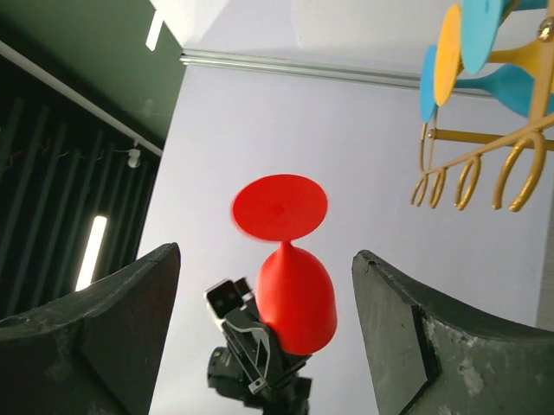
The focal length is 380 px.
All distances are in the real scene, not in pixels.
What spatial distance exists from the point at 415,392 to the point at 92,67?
2.20m

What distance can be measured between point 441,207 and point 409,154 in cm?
14.9

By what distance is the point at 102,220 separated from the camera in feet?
8.11

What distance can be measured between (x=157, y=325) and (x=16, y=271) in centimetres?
221.9

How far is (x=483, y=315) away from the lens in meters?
0.08

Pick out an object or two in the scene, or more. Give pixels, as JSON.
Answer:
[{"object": "distant glass", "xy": [294, 294]}]

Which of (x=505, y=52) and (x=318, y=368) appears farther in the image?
(x=318, y=368)

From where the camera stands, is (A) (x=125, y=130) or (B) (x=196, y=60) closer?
(B) (x=196, y=60)

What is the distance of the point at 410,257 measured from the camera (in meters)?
0.88

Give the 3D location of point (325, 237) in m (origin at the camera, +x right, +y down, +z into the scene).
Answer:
(0.117, 0.073, 0.917)

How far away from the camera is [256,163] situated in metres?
0.97

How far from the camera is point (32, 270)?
2.04 meters

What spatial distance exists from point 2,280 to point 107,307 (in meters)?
2.29

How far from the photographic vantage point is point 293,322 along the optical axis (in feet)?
1.14

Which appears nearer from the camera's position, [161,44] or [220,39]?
[220,39]

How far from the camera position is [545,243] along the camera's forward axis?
2.512ft

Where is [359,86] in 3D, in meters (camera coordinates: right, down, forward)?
(0.212, -0.312, 0.961)

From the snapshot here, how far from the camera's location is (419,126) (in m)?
0.92
